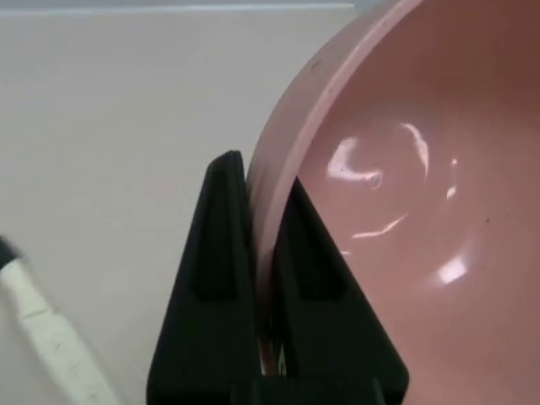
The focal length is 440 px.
[request] What's the distance between the white utensil at (38, 326) and the point at (57, 137)?
[reply] 7.5 inches
[request] What's the distance between the point at (195, 374) and the point at (443, 382)?
[reply] 4.4 inches
[request] What's the distance between the point at (435, 220) and the point at (332, 80)?
[reply] 3.7 inches
